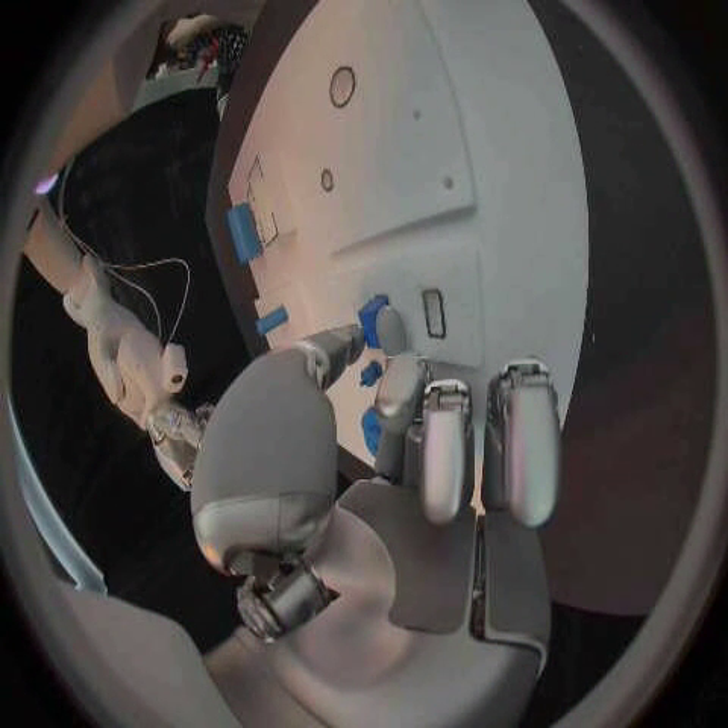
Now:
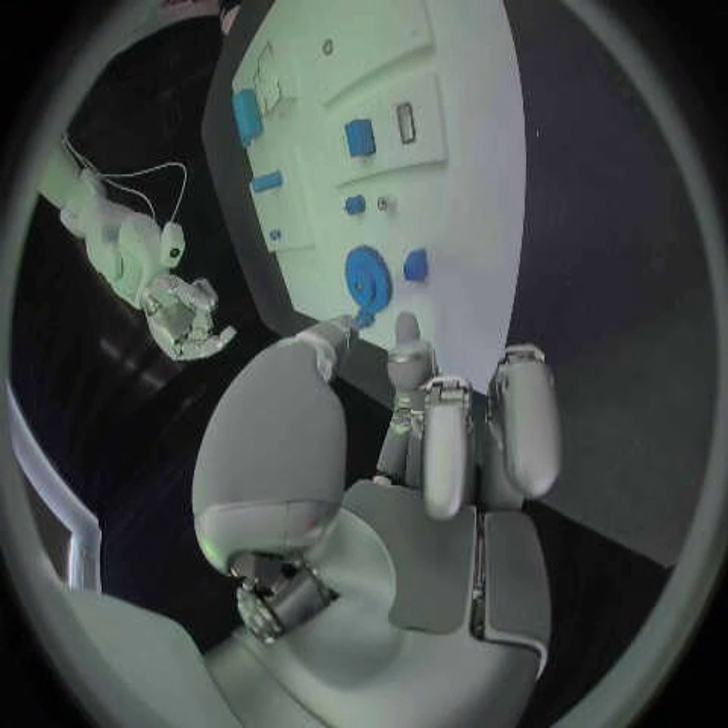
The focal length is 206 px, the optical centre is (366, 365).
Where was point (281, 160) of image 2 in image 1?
[285, 295]
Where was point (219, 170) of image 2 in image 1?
[224, 266]
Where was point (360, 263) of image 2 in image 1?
[379, 427]
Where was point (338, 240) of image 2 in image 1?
[354, 391]
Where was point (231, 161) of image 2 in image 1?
[235, 264]
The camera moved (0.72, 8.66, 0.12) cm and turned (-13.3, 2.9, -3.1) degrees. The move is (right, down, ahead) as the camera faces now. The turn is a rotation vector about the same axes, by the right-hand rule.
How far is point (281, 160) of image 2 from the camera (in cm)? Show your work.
In image 1: (285, 295)
Lens distortion: too large to triangulate
Depth ≈ 20.0 cm
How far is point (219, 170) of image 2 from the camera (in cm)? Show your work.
In image 1: (224, 266)
Lens distortion: too large to triangulate
Depth ≈ 36.4 cm
